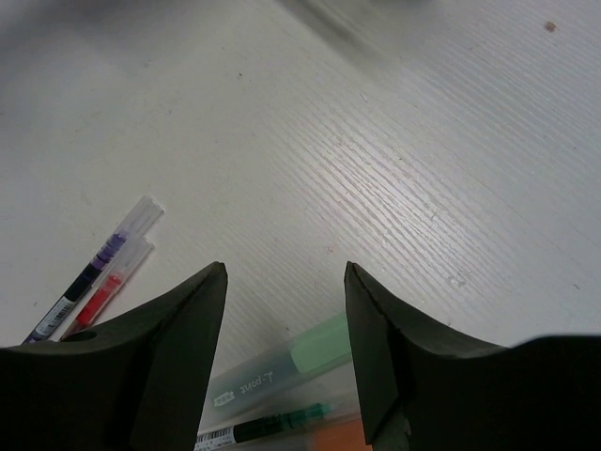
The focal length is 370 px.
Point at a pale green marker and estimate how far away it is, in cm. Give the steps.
Location: (282, 365)
Opposite edges: (270, 349), (288, 386)
Size in the image = √((288 - 270)² + (386 - 349)²) = 41 px
Actual size ≈ 2.3 cm
Depth = focal length · actual size / size in the image = 370 · 2.3 / 41 = 20.8 cm
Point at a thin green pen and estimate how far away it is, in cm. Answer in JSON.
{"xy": [271, 425], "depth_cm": 20.6}
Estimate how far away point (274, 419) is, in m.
0.207
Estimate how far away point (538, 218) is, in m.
0.200
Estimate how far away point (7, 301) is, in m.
0.252
